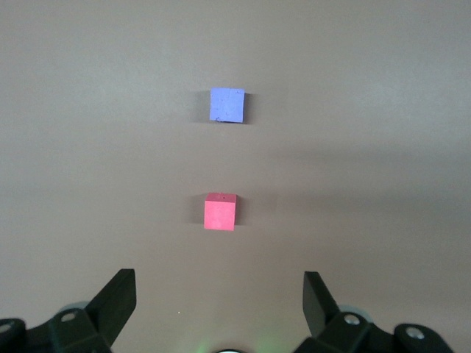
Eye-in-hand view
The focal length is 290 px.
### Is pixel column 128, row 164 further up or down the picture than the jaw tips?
In the picture, pixel column 128, row 164 appears further up.

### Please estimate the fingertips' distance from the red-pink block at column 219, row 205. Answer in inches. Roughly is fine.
The straight-line distance between the gripper tips and the red-pink block at column 219, row 205 is 16 in.

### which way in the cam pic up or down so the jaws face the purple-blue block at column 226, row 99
To aim directly at the purple-blue block at column 226, row 99, the end effector must shift, in its own camera frame, up.

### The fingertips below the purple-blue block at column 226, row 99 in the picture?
Yes.

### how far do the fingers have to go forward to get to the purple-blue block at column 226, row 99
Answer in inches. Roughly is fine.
Projected onto the approach axis, the distance from the fingertips to the purple-blue block at column 226, row 99 comes to 15 in.

